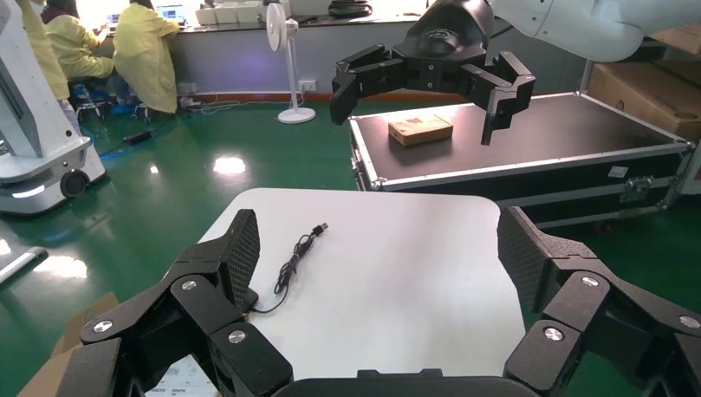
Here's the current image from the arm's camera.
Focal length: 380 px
Give me the range from the camera to pixel column 153, row 74.
[a] 3.33 m
[b] 1.60 m
a
Would you say pixel column 694, row 223 or pixel column 673, row 283 is farther from the camera?
[a] pixel column 673, row 283
[b] pixel column 694, row 223
b
quick q: pixel column 541, row 105 under 1.5 m from the cam?
[a] No
[b] Yes
a
Less than 2 m from the camera: is that where pixel column 554, row 164 is?
[a] No
[b] Yes
b
How far is pixel column 153, row 74 to pixel column 694, row 223?
[a] 7.09 m
[b] 2.27 m
[c] 4.01 m
[d] 1.28 m
c
How far does the camera sit from pixel column 163, row 23?
[a] 3.33 m
[b] 2.23 m
a
Could you estimate how far pixel column 144, row 42 is from the camera?
[a] 1.23 m
[b] 3.23 m
[c] 1.99 m
[d] 0.76 m
b
